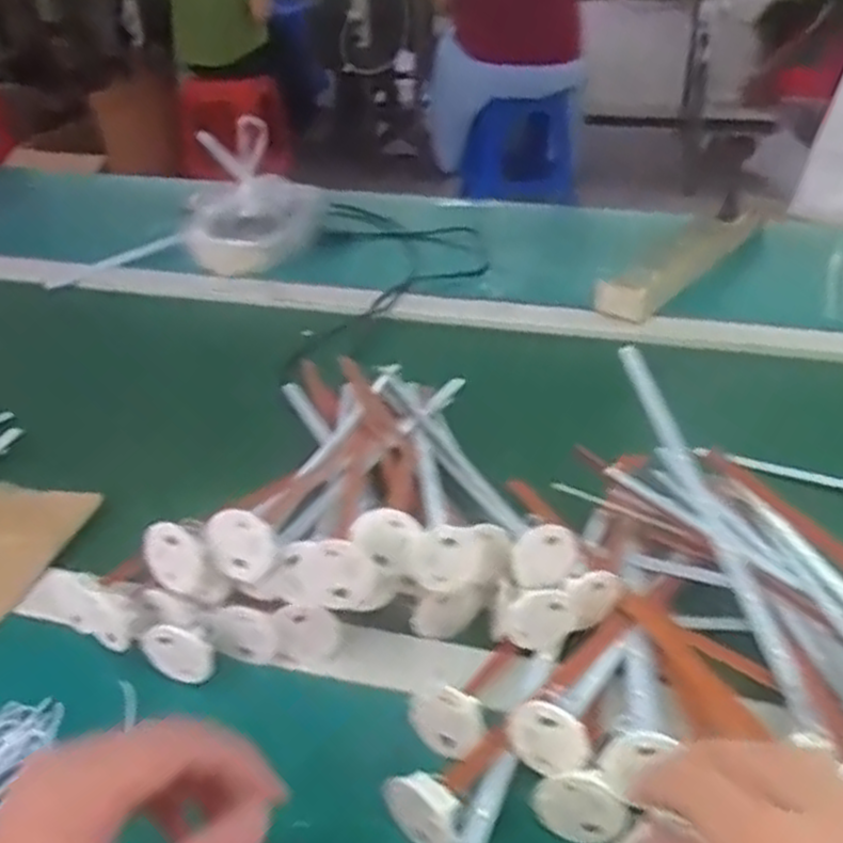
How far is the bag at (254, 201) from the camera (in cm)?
93.1
